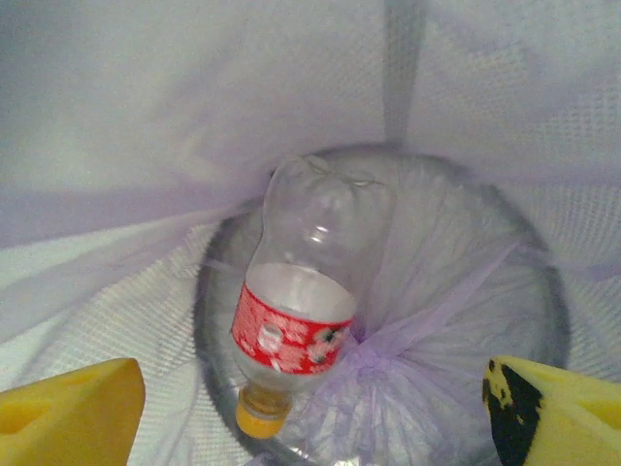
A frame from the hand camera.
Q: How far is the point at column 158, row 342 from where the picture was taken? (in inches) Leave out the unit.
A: 10.3
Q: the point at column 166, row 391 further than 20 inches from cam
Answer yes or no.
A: No
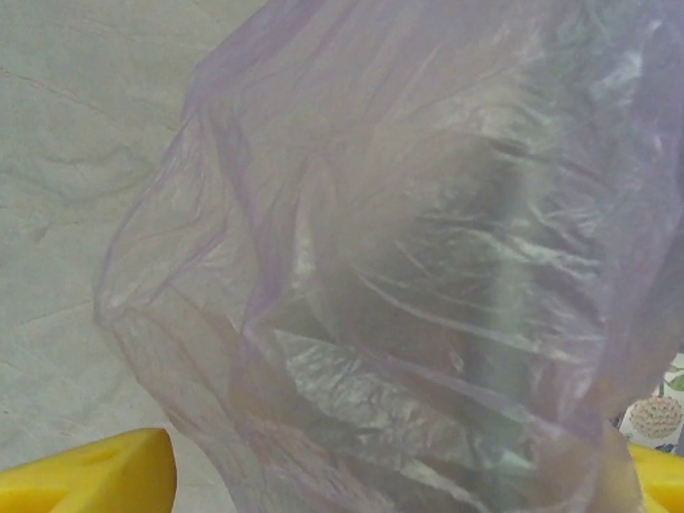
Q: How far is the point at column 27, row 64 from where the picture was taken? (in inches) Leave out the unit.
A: 13.1
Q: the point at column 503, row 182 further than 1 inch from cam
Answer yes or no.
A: Yes
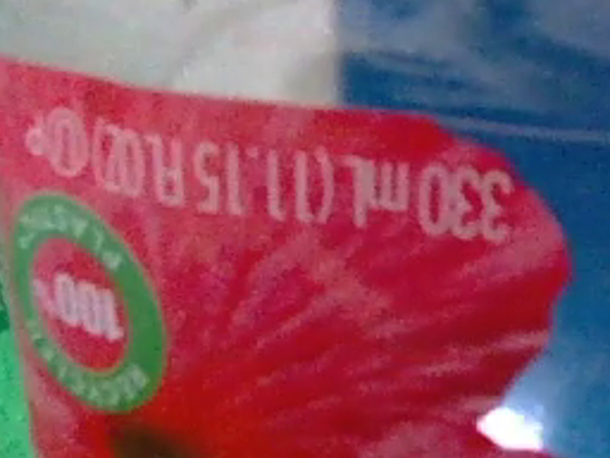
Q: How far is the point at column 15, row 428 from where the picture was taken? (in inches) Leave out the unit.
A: 4.6
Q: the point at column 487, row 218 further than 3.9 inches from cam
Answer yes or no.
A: No
